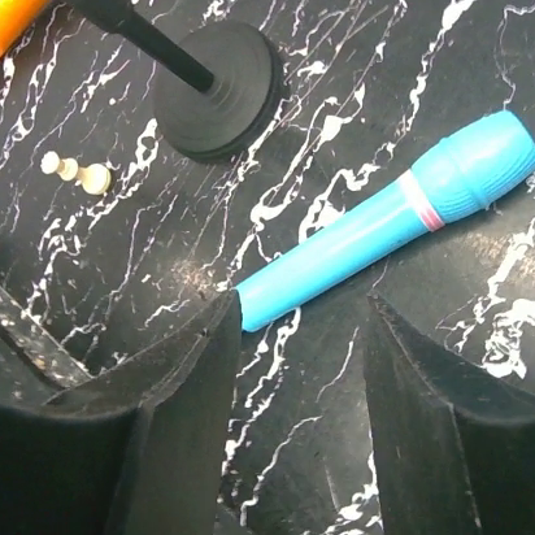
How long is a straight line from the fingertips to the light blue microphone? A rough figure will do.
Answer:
Distance from the fingertips to the light blue microphone: 6 inches.
